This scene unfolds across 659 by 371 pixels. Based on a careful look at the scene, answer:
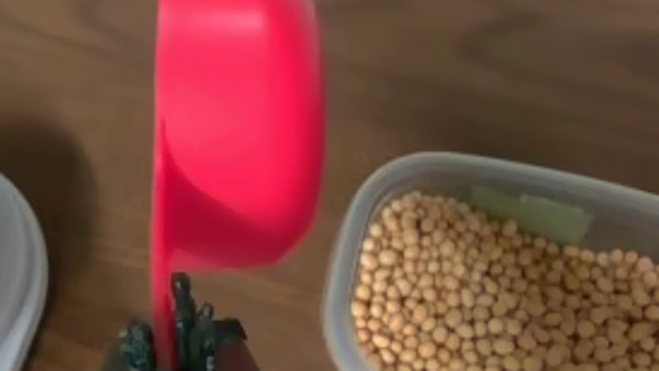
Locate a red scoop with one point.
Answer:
(234,109)

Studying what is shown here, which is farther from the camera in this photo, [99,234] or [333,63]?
[333,63]

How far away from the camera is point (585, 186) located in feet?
1.16

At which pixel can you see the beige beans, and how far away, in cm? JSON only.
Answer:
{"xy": [547, 326], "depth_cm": 34.7}

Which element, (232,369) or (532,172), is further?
(532,172)

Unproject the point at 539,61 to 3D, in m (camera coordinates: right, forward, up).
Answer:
(0.117, 0.480, 0.072)

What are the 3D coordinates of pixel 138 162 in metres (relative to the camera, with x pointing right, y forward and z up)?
(-0.107, 0.429, 0.012)

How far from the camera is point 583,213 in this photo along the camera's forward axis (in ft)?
1.19

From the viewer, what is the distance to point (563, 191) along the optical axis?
35.6 centimetres

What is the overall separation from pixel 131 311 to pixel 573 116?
261 millimetres

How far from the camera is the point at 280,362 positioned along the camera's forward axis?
0.38 m

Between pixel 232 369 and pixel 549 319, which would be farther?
pixel 549 319

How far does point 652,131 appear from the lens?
461 mm

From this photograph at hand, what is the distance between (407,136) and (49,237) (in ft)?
0.67

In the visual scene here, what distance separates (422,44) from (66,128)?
21.7 cm

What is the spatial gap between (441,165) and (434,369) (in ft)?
0.28

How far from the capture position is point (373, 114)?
1.493 ft

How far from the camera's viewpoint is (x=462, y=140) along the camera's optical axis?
0.45 meters

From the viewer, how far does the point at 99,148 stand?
1.417ft
